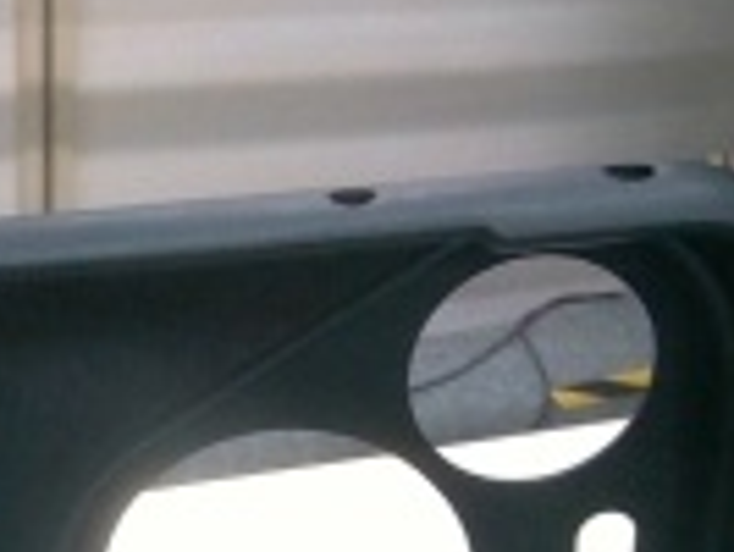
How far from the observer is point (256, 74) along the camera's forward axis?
1.489 metres

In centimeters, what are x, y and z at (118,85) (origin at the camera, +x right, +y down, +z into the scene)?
(-29.3, -22.3, 140.0)

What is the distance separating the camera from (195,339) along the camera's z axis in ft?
0.256

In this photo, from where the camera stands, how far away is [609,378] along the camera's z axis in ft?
6.165

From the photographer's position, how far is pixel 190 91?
1452mm

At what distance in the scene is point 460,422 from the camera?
1.715 metres

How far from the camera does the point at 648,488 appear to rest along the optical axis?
92 millimetres

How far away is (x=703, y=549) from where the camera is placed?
0.304ft

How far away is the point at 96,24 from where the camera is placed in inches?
53.27

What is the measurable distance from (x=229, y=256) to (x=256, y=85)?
144.5 cm

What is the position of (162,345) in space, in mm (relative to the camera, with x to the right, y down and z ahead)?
(-13, 4, 78)

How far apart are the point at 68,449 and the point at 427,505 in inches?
11.45

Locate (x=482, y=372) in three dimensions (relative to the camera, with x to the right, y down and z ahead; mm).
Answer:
(161, 146, 1843)

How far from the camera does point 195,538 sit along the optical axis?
32.7 cm

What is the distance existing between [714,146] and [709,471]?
1930mm
